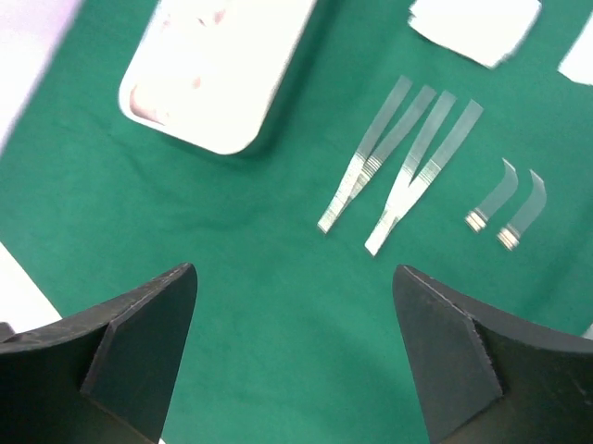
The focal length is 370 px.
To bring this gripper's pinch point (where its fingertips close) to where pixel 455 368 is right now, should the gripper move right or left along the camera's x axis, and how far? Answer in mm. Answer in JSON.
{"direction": "right", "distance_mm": 42}

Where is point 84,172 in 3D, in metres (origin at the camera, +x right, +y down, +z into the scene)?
(-0.241, -0.055, 0.415)

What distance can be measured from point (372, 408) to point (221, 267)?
0.16 meters

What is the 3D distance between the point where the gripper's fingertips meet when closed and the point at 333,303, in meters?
0.14

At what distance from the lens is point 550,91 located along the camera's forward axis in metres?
0.25

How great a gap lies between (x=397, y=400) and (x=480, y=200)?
150 mm

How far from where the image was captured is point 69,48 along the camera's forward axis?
1.541 ft

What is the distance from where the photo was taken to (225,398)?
29.9 centimetres

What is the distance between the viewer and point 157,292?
0.11m

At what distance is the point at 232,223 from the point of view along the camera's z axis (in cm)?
32.6

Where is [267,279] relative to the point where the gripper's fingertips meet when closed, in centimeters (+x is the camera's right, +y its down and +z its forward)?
(-2.0, 3.0, 15.4)

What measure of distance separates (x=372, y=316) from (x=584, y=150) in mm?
178

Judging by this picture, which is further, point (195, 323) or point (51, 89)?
point (51, 89)

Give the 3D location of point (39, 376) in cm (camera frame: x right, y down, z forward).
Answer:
(-4.3, 2.6, 6.1)

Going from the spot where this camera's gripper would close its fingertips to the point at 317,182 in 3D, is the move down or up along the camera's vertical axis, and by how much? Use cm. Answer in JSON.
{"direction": "up", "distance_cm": 5.0}

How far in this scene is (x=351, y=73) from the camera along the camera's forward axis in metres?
0.31

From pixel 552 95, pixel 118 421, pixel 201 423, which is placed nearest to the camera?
pixel 118 421

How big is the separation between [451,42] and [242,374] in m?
0.31

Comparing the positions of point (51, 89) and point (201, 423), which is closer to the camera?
point (201, 423)

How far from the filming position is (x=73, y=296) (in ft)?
1.27

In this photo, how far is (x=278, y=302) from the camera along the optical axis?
0.30m

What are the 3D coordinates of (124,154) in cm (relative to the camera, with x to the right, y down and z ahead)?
(-18.5, -7.2, 39.4)

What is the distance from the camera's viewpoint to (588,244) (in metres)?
0.22

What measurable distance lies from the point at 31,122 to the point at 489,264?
0.55 m

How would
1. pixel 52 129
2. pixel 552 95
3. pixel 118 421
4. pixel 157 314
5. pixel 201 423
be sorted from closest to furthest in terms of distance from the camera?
pixel 118 421
pixel 157 314
pixel 552 95
pixel 201 423
pixel 52 129

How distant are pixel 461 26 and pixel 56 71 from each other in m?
0.48

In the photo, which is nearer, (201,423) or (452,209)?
(452,209)
